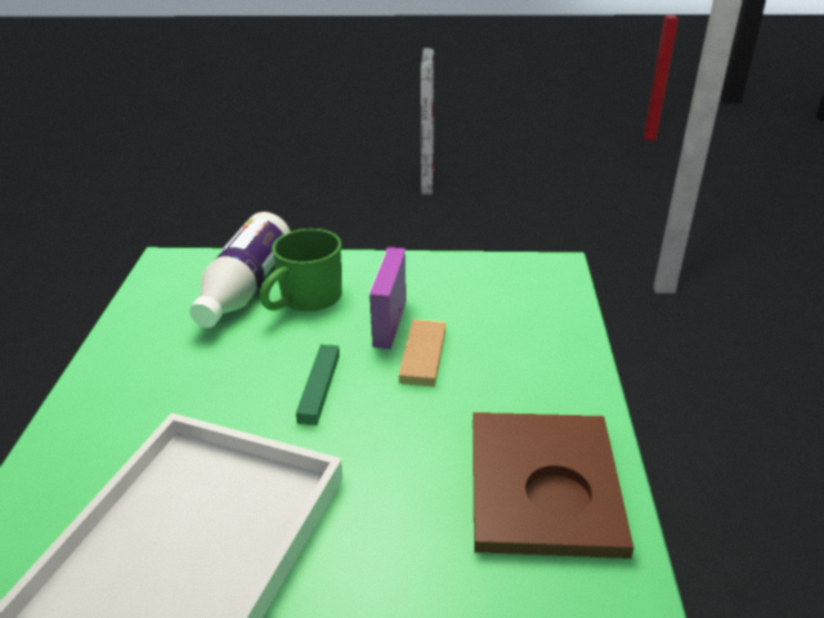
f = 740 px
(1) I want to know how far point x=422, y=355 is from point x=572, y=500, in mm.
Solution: 208 millimeters
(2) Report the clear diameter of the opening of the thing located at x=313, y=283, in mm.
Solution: 69 millimeters
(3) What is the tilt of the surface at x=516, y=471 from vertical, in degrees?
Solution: 90 deg
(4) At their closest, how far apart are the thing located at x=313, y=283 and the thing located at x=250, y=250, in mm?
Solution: 14 millimeters
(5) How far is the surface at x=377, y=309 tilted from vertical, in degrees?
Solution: 0 deg
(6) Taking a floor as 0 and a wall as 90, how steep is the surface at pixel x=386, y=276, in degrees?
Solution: 1 deg
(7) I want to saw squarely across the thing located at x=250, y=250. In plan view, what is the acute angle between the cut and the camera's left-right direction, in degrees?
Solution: 14 deg
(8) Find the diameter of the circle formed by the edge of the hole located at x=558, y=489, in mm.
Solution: 52 millimeters
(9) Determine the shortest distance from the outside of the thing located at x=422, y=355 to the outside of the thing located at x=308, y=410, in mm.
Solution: 64 millimeters
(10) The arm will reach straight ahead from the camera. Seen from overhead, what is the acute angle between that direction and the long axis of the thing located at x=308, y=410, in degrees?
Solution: 7 deg
